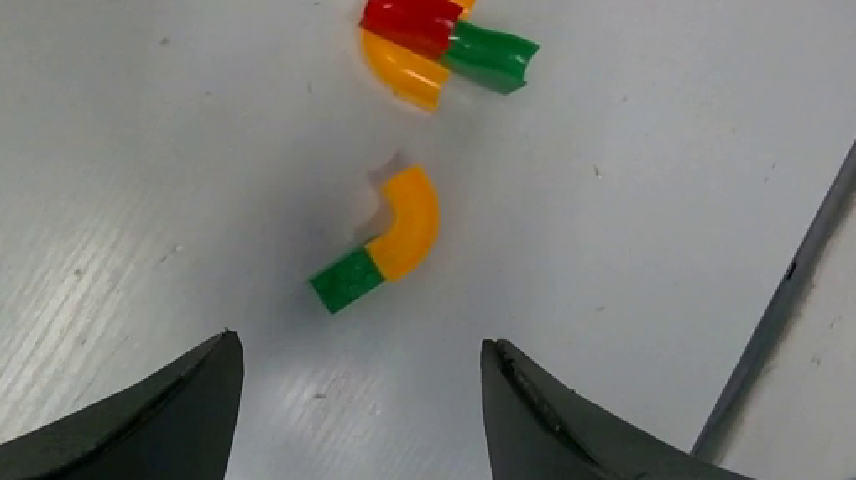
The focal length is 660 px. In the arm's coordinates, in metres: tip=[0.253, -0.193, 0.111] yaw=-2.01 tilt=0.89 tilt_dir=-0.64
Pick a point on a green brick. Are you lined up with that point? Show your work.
Green brick: at (346, 279)
Going straight down, the gripper lands at: (306, 313)
Gap right in the image ~ 0.014 m
Gap up in the image ~ 0.013 m
Image right, in the arm's axes = (cos(yaw), sin(yaw)) = (cos(-2.01), sin(-2.01)) = (-0.425, -0.905)
Image up, in the arm's axes = (-sin(yaw), cos(yaw)) = (0.905, -0.425)
Move = gap right * image right + gap up * image up = 0.014 * (-0.425, -0.905) + 0.013 * (0.905, -0.425) = (0.006, -0.018) m
Goal = tip + move = (0.253, -0.193) + (0.006, -0.018) = (0.259, -0.211) m
Distance to move = sqrt(0.006**2 + (-0.018)**2) = 0.019 m
Lined up (within 0.02 m)? 0.019 < 0.02, so yes
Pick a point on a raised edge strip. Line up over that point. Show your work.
Raised edge strip: at (824, 225)
Going straight down, the gripper lands at: (306, 313)
Gap right in the image ~ 0.248 m
Gap up in the image ~ 0.039 m
Image right, in the arm's axes = (cos(yaw), sin(yaw)) = (cos(-2.01), sin(-2.01)) = (-0.425, -0.905)
Image up, in the arm's axes = (-sin(yaw), cos(yaw)) = (0.905, -0.425)
Move = gap right * image right + gap up * image up = 0.248 * (-0.425, -0.905) + 0.039 * (0.905, -0.425) = (-0.070, -0.241) m
Goal = tip + move = (0.253, -0.193) + (-0.070, -0.241) = (0.183, -0.434) m
Distance to move = sqrt((-0.070)**2 + (-0.241)**2) = 0.251 m
Lined up already (within 0.02 m)? 0.251 >= 0.02, so no
